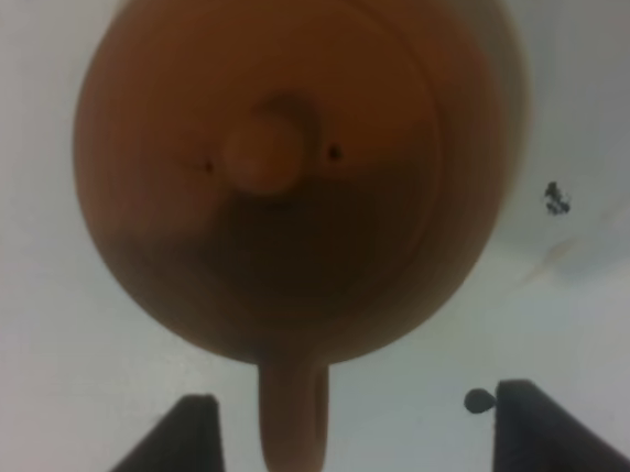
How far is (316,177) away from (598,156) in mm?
96

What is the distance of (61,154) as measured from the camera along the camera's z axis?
184mm

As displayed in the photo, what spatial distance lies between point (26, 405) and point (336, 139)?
0.142 metres

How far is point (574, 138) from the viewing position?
6.81 inches

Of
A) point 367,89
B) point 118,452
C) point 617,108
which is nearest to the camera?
point 367,89

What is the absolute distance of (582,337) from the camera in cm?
18.3

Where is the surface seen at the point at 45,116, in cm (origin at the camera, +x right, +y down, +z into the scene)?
(-7.2, -3.2, 18.2)

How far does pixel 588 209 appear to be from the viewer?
0.579 feet

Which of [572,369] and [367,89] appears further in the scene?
[572,369]

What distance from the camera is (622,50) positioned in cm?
16.8

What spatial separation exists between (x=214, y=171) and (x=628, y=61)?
11.4 cm

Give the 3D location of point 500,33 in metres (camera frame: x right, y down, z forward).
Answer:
(0.046, -0.050, 0.168)

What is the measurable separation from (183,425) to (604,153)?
0.128 meters

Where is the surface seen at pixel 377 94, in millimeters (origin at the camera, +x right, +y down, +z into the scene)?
(10, -24, 112)

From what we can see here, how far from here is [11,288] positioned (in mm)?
193

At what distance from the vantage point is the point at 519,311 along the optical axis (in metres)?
0.183

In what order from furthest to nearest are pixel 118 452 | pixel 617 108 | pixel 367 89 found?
pixel 118 452, pixel 617 108, pixel 367 89

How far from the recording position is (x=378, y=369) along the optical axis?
19.0 centimetres

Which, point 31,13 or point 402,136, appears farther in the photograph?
point 31,13

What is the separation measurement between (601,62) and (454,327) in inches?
3.08

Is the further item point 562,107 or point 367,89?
point 562,107

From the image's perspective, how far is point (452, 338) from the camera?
186 mm

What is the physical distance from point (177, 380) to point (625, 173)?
5.30 inches
